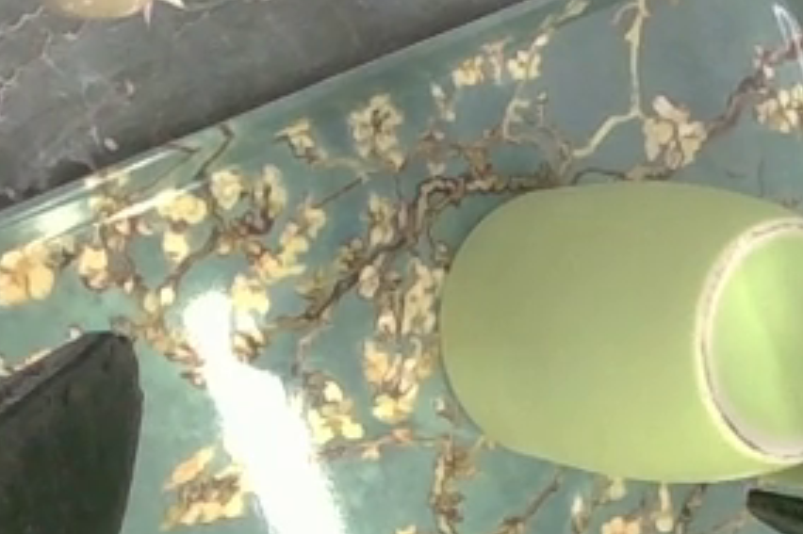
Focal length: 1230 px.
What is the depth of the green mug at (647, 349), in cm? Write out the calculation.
Actual span ≈ 7.3 cm
Edge pixels: (622, 474), (681, 183)
Span in the image = √((681 - 622)² + (474 - 183)²) = 297 px
Distance from the camera = focal length × actual span / span in the image = 1230 × 7.3 / 297 = 30.2 cm
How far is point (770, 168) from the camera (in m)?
0.416
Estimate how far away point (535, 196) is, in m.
0.352
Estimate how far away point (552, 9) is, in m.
0.365
